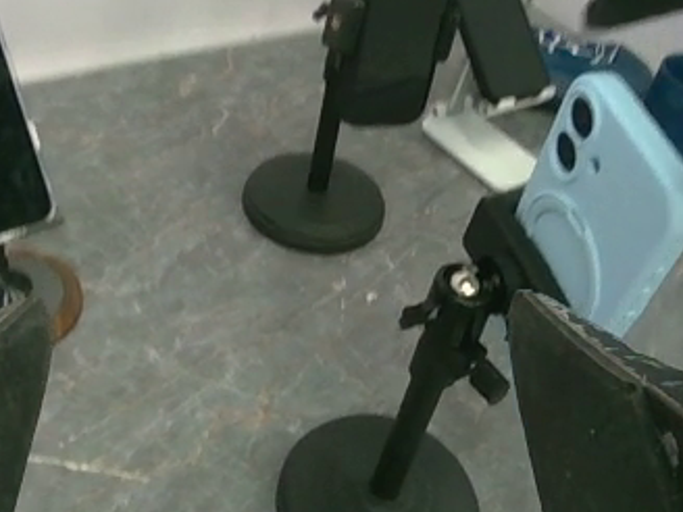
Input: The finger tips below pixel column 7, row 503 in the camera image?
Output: No.
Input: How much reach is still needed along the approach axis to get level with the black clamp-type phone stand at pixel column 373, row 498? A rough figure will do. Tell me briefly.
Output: Around 8 centimeters forward.
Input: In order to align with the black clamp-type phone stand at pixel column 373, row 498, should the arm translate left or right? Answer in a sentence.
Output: That's right.
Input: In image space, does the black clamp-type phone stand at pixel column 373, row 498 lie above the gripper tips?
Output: No.
